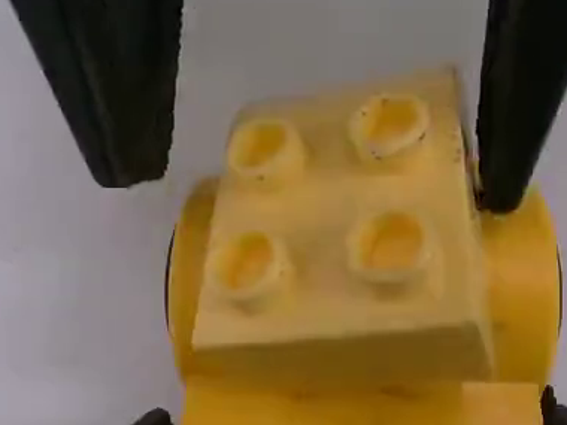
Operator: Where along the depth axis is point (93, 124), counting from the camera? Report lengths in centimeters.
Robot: 7.7 cm
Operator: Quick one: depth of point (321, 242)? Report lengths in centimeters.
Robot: 6.6 cm
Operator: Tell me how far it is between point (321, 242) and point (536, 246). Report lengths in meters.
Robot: 0.033 m
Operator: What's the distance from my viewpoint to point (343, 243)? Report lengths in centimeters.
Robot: 6.6 cm
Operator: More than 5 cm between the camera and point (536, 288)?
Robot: yes
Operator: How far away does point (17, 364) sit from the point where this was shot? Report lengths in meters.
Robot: 0.135 m
